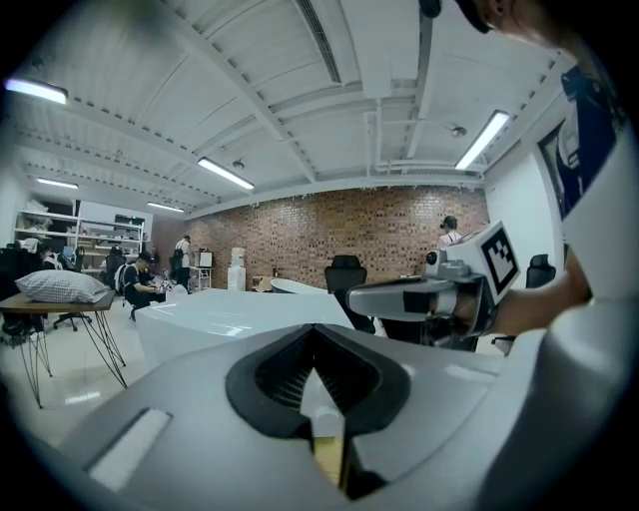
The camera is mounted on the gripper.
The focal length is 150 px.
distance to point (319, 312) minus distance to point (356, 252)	-7.7 feet
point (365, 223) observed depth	8.7 feet
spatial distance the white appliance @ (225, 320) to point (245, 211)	12.9 feet
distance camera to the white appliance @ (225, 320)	0.8 feet
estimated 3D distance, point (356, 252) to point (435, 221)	5.1 feet
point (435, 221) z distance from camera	7.4 feet
